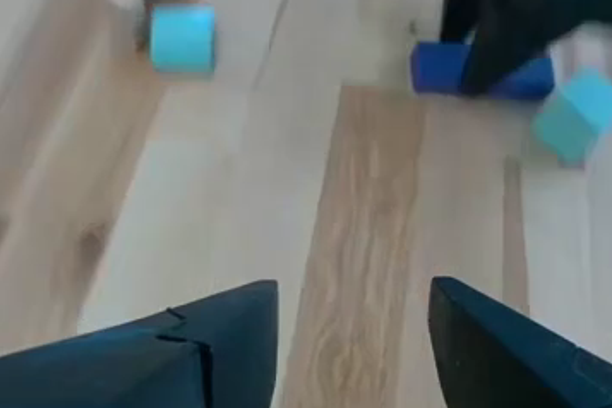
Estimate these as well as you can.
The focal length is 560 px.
(1) Relative to the light teal cube located at <588, 105>, is the camera's pointing error a rightward one?
Solution: no
(2) With zero at the image's left edge, would a horizontal ruler reading at the dark blue block located at <439, 57> exceed one at the light teal cube located at <588, 105>?
Solution: no
